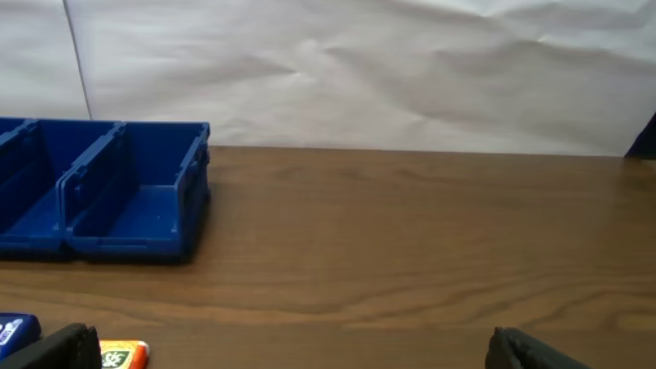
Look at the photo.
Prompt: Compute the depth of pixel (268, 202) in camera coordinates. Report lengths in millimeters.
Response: Approximately 478mm

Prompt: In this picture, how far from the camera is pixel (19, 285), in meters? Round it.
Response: Approximately 0.33m

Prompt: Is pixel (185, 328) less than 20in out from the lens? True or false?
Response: True

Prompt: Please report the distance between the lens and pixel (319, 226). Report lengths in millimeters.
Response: Approximately 443mm

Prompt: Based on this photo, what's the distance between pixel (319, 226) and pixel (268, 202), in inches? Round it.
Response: Approximately 3in

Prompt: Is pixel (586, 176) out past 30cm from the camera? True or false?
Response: True

